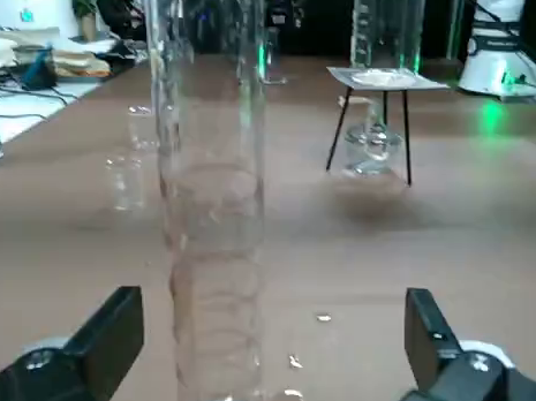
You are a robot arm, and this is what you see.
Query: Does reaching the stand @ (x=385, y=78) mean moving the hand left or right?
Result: right
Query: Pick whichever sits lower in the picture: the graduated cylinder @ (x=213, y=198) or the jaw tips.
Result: the jaw tips
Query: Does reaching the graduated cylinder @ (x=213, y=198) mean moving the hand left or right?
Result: left
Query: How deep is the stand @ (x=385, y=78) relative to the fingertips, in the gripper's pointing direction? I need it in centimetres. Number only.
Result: 41.8
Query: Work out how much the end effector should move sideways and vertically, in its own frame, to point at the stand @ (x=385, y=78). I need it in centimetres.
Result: 10.7 to the right and 8.5 up
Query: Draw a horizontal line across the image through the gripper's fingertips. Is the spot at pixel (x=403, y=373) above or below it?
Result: below
